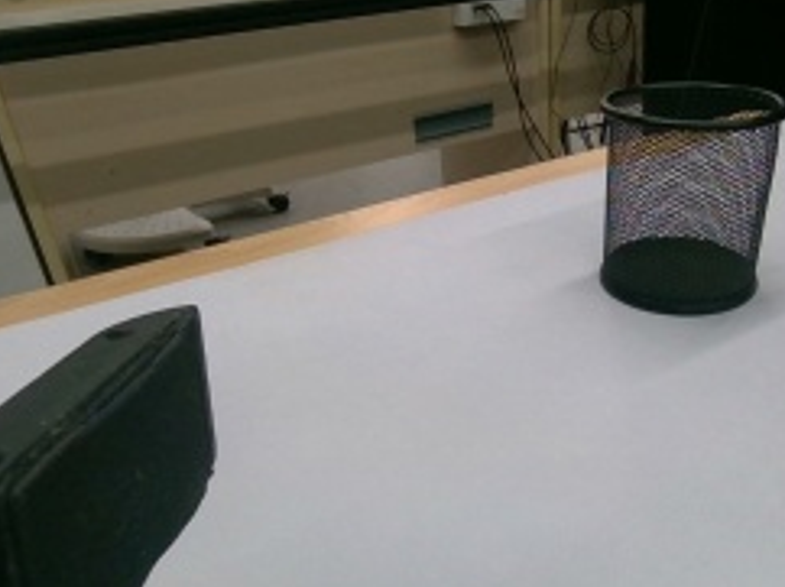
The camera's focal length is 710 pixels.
A vertical line starts at the photo's centre and slides sideways. To cross the cup before reaching a side edge, which way should it slide, right or left? Answer: Right.
Is it false that the cup sits left of the photo's centre? Answer: Yes.
